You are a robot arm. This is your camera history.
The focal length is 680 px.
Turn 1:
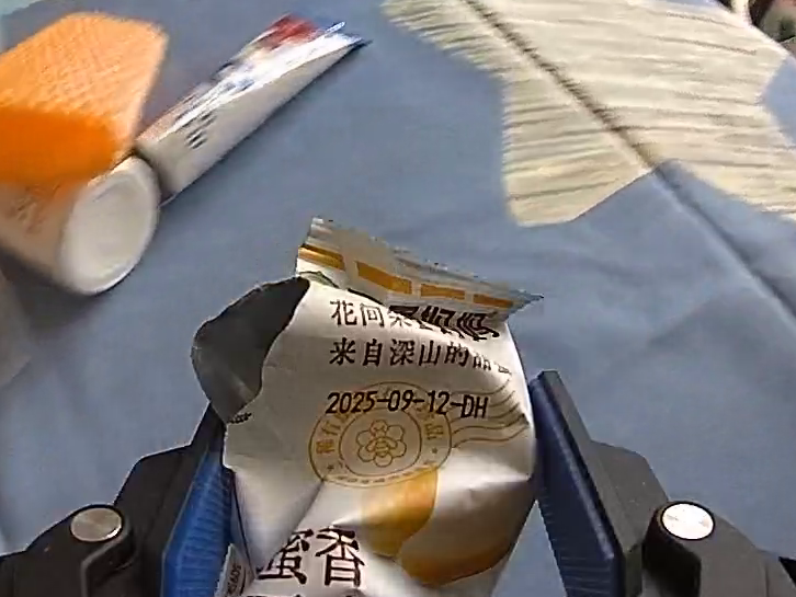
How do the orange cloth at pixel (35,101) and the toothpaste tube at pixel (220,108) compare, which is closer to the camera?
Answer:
the orange cloth
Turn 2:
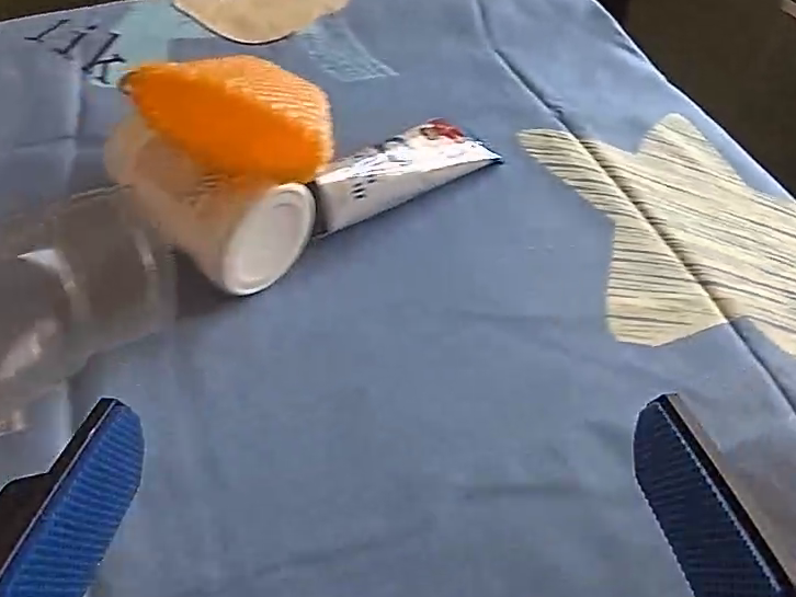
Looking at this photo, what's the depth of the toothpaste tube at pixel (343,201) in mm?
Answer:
259mm
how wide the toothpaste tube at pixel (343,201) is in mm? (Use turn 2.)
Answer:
28mm
